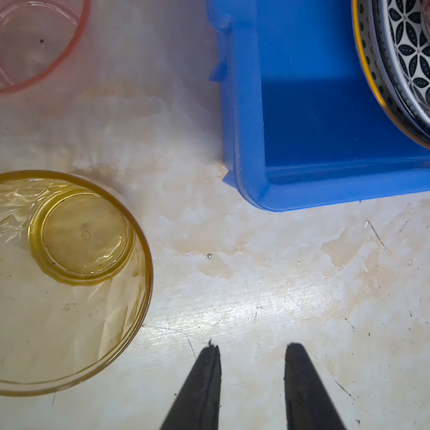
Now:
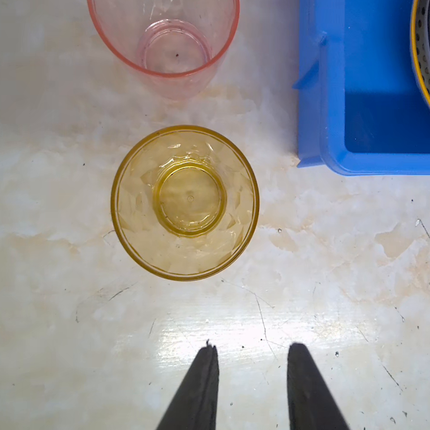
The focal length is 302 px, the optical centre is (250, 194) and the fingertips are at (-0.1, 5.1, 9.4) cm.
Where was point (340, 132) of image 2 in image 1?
[260, 156]
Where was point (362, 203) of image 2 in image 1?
[305, 211]
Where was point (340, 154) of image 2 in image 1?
[261, 189]
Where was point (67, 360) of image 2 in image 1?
out of view
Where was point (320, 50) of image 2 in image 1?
[226, 39]
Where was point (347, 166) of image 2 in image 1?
[271, 203]
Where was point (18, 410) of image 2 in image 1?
out of view
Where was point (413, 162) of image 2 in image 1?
[354, 188]
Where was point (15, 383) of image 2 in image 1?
out of view
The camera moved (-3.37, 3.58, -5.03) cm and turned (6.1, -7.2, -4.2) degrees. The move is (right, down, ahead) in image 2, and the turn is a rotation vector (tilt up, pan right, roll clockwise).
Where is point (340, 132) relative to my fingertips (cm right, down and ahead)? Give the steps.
In image 1: (260, 156)
Lens distortion: small
With the camera's turn undone = (260, 156) rotated by (-6.1, 7.2, 4.2) degrees = (300, 190)
Parallax in y = 190 - 132 = 58 px
Pixels from centre = 190 - 194 = -4 px
Depth = (focal length * move down - pixels from centre * move ahead) / parallax = (302 * 3.58 - (-4) * (-5.03)) / 58 = (1081.16 - 20.12) / 58 = 1061.04 / 58 = 18.3 cm
Right of the camera ~ 5.5 cm
Down from the camera ~ -3.5 cm
From the fingertips = (right, down, depth) - fingertips = (5.5, -3.5, 18.3) - (-0.1, 5.1, 9.4) = (5.6, -8.6, 8.9) cm
Between the fingers? no
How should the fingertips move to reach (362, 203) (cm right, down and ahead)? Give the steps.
In image 1: (305, 211)
Lens distortion: small
With the camera's turn undone = (305, 211) rotated by (-6.1, 7.2, 4.2) degrees = (344, 250)
Parallax in y = 250 - 203 = 47 px
Pixels from centre = 250 - 194 = 56 px
Depth = (focal length * move down - pixels from centre * move ahead) / parallax = (302 * 3.58 - 56 * (-5.03)) / 47 = (1081.16 - (-281.68)) / 47 = 1362.84 / 47 = 29.0 cm
Right of the camera = (x - centre x) * depth / focal length = (362 - 250) * 29.0 / 302 = 10.8 cm
Down from the camera = (y - centre y) * depth / focal length = (203 - 194) * 29.0 / 302 = 0.9 cm
From the fingertips = (right, down, depth) - fingertips = (10.8, 0.9, 29.0) - (-0.1, 5.1, 9.4) = (10.9, -4.2, 19.6) cm
Between the fingers? no
